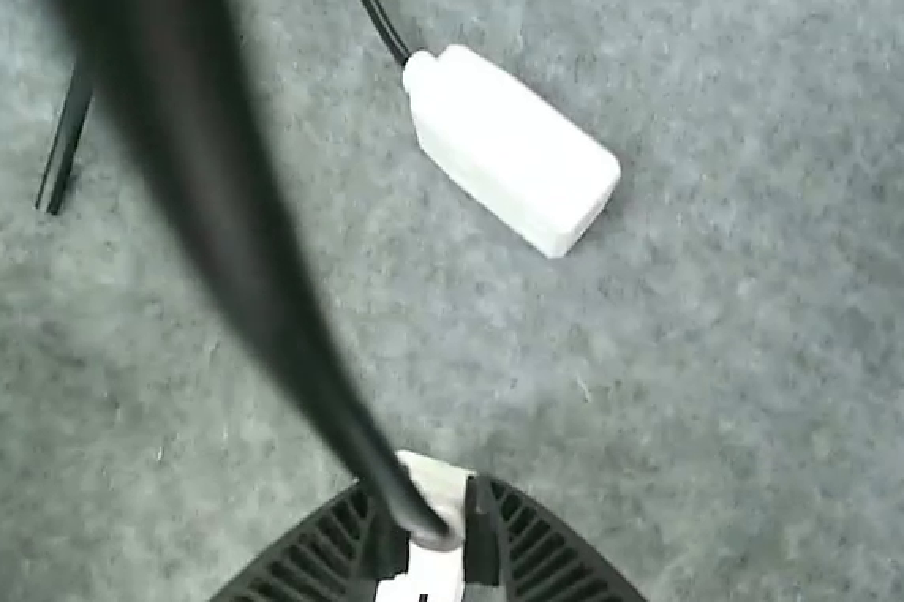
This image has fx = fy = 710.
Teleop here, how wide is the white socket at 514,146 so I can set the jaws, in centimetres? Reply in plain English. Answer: Side to side, the width of the white socket at 514,146 is about 3.0cm.
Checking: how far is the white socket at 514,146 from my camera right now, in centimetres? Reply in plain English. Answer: The range from the camera to the white socket at 514,146 is 15.9cm.
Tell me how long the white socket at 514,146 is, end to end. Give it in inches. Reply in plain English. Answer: At full length, the white socket at 514,146 measures close to 2.3in.
